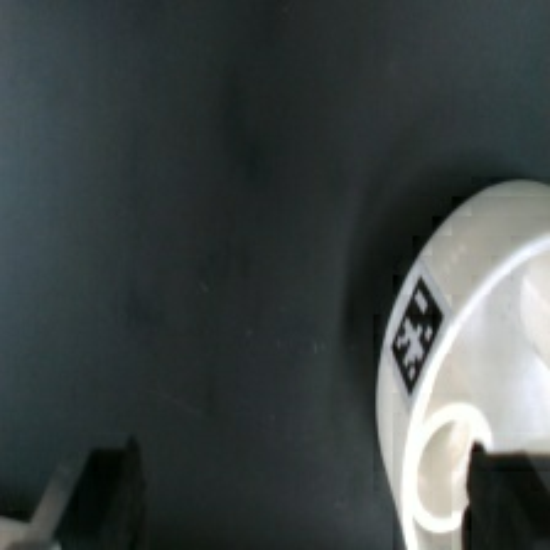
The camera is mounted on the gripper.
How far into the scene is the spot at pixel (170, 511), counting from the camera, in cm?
16.9 centimetres
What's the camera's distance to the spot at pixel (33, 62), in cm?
12.7 centimetres
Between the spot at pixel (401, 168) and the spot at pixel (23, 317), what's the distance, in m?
0.144 metres
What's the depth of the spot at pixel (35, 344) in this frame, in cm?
14.8 centimetres
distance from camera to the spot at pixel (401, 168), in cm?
14.5 centimetres
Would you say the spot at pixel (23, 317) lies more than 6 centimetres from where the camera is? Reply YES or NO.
YES
